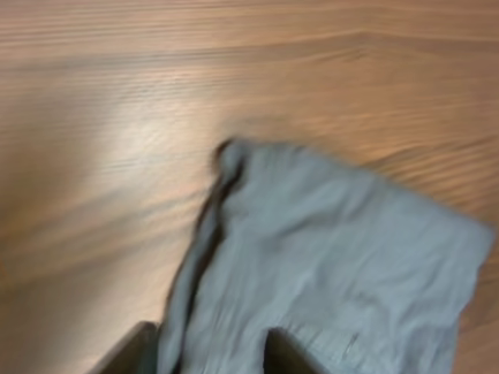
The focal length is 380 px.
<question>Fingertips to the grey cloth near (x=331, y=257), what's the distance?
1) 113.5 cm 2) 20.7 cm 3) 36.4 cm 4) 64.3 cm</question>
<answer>2</answer>
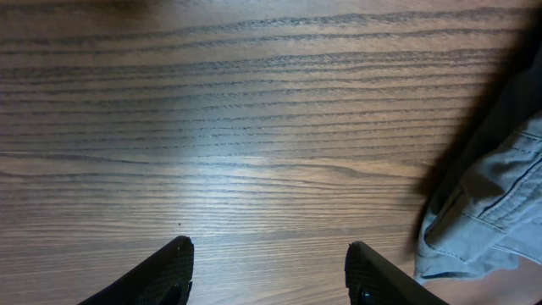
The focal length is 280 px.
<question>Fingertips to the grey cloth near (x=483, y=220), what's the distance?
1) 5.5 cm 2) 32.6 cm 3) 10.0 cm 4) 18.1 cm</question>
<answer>4</answer>
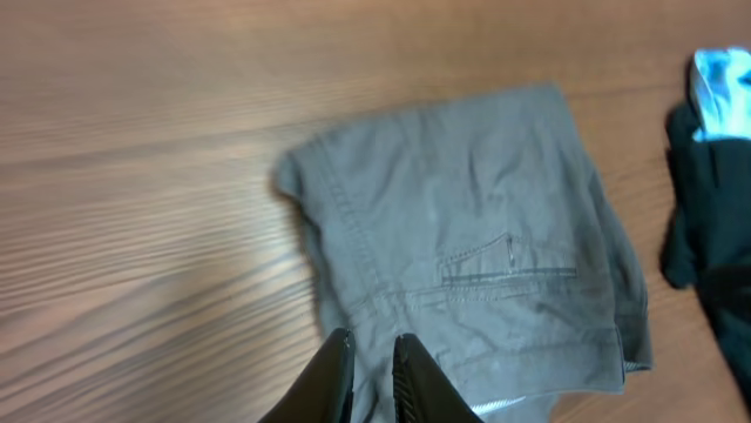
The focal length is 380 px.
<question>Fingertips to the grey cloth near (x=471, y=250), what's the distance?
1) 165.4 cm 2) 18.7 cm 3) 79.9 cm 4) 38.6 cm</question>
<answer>2</answer>
